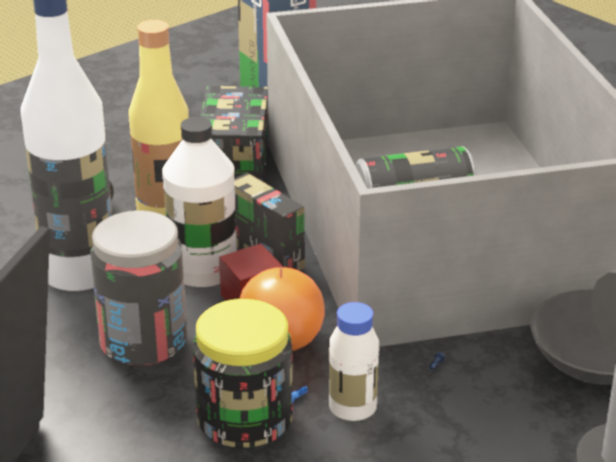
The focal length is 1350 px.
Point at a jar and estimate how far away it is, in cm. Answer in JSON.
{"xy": [139, 288], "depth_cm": 119.4}
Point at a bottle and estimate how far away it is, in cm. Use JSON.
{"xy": [353, 364], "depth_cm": 115.0}
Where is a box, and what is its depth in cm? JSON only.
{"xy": [240, 126], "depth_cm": 150.5}
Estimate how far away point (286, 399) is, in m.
1.146
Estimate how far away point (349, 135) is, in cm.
160.3
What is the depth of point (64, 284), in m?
1.346
